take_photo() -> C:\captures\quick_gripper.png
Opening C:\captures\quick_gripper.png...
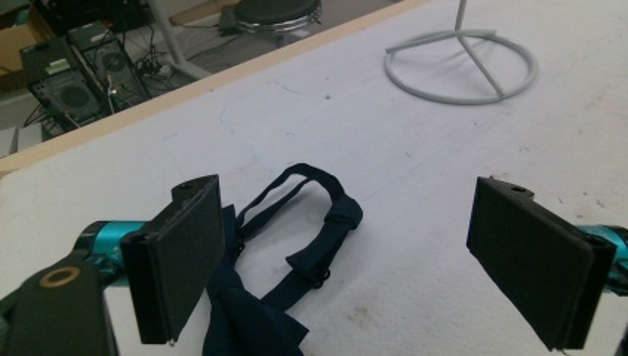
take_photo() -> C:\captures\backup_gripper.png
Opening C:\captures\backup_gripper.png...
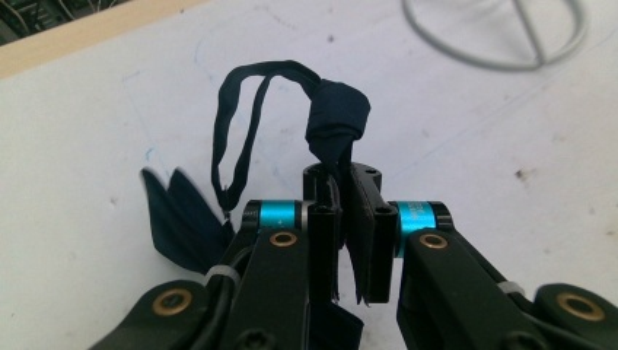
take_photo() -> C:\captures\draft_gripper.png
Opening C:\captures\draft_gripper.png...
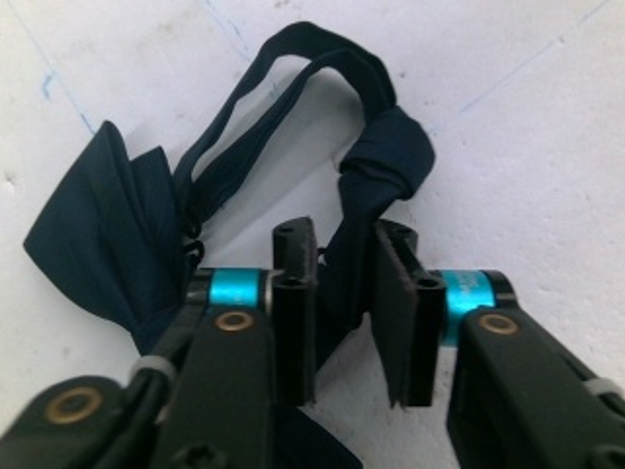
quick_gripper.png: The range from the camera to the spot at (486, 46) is 13.1 in.
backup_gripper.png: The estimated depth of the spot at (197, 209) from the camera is 6.8 in.
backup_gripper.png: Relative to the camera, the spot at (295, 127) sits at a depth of 7.8 in.
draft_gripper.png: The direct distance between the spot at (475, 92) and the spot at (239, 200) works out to 2.9 in.
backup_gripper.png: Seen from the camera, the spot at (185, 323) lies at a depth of 2.0 in.
